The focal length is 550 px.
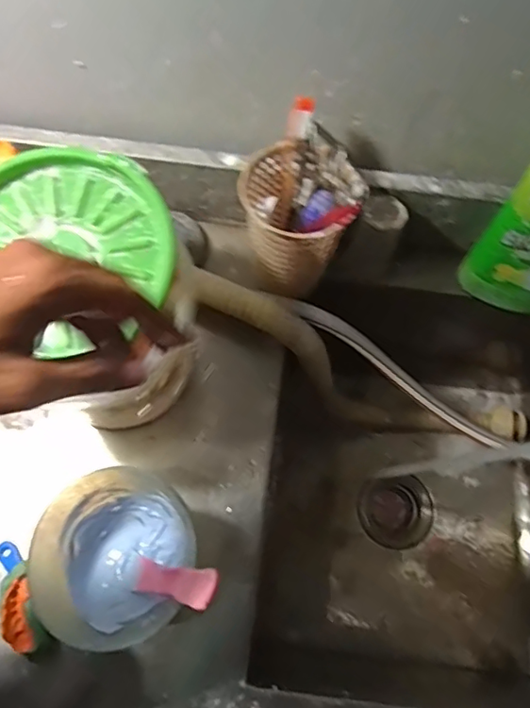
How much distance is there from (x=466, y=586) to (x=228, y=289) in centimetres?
55.1

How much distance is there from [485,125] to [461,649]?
65.6cm

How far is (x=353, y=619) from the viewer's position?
0.740 metres

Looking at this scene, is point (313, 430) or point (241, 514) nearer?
point (241, 514)

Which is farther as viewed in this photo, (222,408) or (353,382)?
(353,382)

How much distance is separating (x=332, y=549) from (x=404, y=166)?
520 millimetres

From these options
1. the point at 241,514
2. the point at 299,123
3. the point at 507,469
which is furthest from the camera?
the point at 507,469

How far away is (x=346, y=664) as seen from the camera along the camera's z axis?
71.6cm

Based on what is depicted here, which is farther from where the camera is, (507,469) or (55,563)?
(507,469)

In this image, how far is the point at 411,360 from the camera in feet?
3.112

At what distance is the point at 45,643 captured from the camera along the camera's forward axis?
1.543 ft

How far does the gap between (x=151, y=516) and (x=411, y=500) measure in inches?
18.85

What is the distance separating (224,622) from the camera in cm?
47.9

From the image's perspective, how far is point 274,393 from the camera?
1.829ft

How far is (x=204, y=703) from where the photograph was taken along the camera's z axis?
46.0cm

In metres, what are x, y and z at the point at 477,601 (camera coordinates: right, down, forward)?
(0.297, 0.345, 0.770)

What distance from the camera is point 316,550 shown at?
78.3 centimetres

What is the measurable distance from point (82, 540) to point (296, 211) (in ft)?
1.164

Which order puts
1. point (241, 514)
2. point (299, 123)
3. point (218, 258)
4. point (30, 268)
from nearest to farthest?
point (30, 268), point (299, 123), point (241, 514), point (218, 258)

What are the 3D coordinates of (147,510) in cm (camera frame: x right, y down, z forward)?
(-10.4, 13.9, 49.0)

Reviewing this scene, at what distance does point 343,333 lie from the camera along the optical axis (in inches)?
22.65

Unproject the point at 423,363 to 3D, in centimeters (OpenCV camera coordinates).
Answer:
(27.1, 1.7, 94.0)

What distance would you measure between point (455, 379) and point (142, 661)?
65.5 cm
